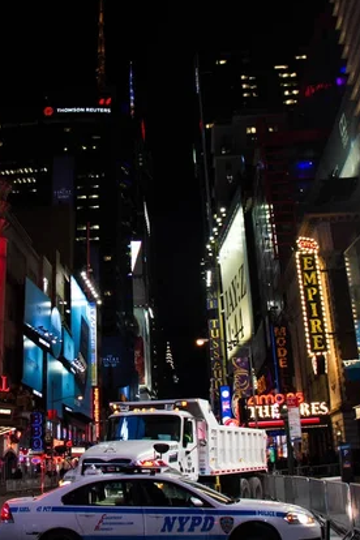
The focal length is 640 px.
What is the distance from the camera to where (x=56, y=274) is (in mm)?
72495

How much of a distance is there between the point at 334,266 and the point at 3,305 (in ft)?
80.5

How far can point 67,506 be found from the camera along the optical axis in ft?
34.5

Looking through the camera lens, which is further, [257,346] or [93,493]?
[257,346]

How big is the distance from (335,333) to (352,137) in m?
16.0

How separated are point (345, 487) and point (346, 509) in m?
0.44

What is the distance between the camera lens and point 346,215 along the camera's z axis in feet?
145

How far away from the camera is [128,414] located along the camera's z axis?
1720 centimetres

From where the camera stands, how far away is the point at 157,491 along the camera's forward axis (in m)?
10.7

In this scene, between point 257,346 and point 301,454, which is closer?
point 301,454

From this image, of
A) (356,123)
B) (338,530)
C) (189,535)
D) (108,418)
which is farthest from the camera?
(356,123)

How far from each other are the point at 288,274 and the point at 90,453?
42.9m

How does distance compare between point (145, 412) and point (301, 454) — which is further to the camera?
point (301, 454)

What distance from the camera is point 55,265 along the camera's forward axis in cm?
7264

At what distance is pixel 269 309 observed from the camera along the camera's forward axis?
67484 millimetres

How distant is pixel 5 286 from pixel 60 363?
74.6 feet

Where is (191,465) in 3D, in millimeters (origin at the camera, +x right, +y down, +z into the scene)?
(284, 5105, 17036)

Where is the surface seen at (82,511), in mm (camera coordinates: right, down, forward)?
(-1569, 3895, 10437)

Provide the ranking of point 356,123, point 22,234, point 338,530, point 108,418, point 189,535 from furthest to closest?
1. point 22,234
2. point 356,123
3. point 108,418
4. point 338,530
5. point 189,535

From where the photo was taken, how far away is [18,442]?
171 feet

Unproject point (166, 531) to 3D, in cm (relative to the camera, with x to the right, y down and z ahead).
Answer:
(-22, 414, 1033)

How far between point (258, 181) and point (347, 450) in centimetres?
5265

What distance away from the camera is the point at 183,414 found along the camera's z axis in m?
17.0
